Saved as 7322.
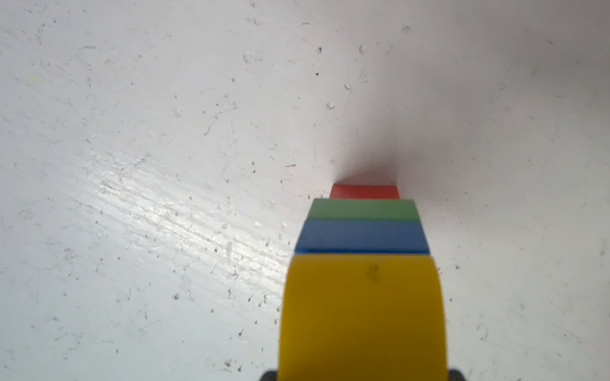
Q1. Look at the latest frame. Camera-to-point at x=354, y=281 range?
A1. around 94mm

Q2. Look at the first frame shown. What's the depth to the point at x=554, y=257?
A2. around 213mm

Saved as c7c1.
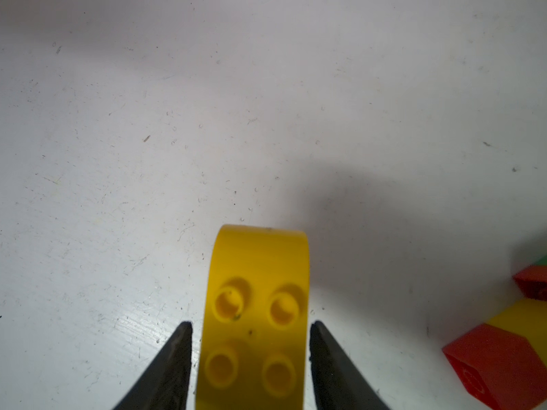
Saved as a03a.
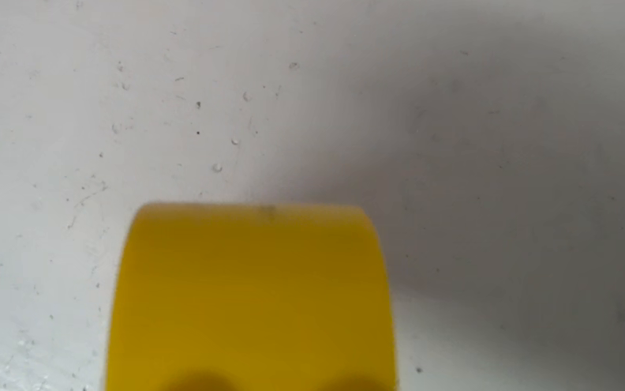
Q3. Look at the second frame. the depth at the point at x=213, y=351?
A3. around 66mm

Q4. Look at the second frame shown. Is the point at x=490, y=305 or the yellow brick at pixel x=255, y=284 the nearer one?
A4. the yellow brick at pixel x=255, y=284

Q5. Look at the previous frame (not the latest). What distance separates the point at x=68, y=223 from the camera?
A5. around 206mm

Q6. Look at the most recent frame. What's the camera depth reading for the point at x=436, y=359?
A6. around 209mm

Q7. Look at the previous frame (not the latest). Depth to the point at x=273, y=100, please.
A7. around 231mm

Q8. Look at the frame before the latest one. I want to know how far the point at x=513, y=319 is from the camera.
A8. around 188mm

